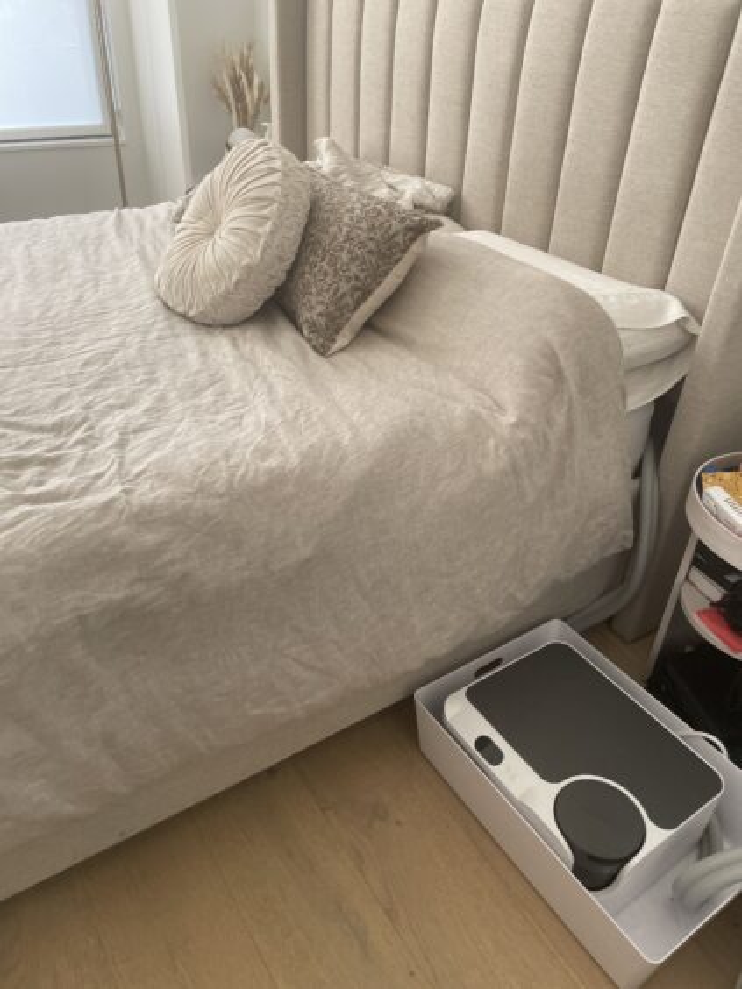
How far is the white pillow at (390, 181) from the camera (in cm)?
185.1
